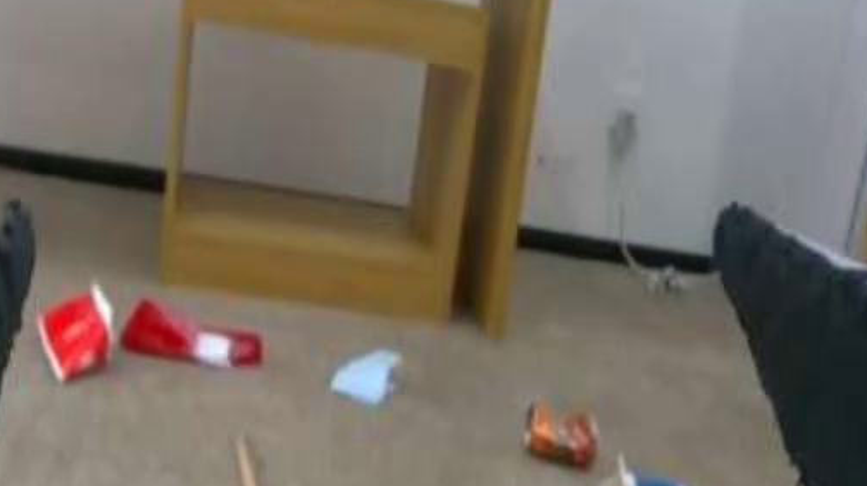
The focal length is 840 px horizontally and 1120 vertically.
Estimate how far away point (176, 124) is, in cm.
152.5
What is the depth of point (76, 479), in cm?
99.0
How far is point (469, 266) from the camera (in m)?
1.71
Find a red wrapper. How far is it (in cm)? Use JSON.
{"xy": [157, 331], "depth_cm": 129.4}
